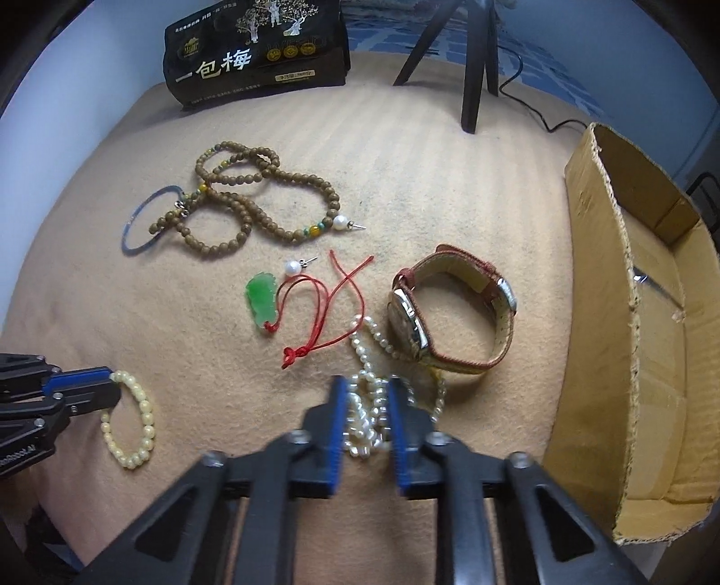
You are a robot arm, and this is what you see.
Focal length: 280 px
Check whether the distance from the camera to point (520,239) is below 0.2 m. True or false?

true

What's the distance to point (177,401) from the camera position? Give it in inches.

4.7 in

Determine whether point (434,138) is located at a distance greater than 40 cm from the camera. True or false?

false

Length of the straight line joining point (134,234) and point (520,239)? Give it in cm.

29.3 cm

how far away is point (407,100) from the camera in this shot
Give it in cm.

22.1 cm

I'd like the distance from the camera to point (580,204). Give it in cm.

12.8 cm

